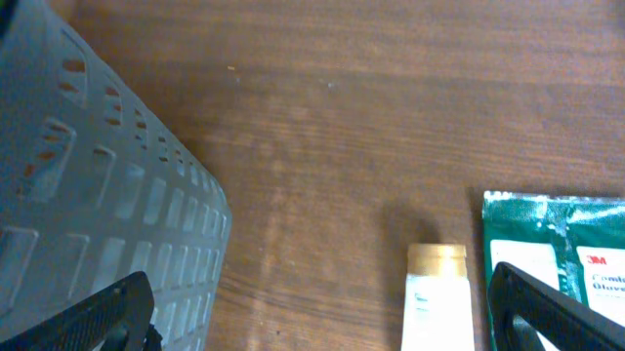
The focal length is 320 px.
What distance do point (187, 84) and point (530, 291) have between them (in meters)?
0.414

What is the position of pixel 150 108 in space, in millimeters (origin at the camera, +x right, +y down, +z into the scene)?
(-205, -86, 398)

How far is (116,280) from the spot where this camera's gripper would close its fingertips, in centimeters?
11.4

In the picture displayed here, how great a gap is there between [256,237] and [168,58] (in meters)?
0.270

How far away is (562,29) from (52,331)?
0.477m

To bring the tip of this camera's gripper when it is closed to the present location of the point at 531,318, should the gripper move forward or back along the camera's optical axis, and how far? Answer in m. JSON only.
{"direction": "back", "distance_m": 0.027}

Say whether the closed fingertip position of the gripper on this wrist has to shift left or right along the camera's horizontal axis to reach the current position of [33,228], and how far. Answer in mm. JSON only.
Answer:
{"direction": "left", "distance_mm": 98}

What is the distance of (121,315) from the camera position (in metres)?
0.080

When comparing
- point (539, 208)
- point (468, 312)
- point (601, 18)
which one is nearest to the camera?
point (468, 312)

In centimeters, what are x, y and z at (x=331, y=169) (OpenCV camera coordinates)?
(1.9, -0.8, 34.1)

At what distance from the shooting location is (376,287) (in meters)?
0.300

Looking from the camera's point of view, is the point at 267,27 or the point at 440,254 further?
the point at 267,27

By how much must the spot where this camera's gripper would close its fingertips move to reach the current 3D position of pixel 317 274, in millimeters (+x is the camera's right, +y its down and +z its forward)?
(5, 63, 216)

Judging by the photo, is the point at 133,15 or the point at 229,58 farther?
the point at 133,15

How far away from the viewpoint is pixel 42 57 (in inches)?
4.28

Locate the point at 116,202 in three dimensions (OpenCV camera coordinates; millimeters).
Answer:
(-94, 12, 151)

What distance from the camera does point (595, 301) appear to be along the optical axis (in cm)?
25.8

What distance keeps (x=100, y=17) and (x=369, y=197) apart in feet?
1.533

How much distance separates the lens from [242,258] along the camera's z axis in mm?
327

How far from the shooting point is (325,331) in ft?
0.970

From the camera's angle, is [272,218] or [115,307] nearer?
[115,307]

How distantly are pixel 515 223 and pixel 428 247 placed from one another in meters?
0.093

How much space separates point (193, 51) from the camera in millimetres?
414

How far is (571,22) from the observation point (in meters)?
0.349

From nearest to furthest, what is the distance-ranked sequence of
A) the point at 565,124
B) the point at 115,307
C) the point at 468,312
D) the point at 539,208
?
the point at 115,307, the point at 468,312, the point at 539,208, the point at 565,124

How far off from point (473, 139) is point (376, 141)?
0.324 ft

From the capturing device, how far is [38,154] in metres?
0.110
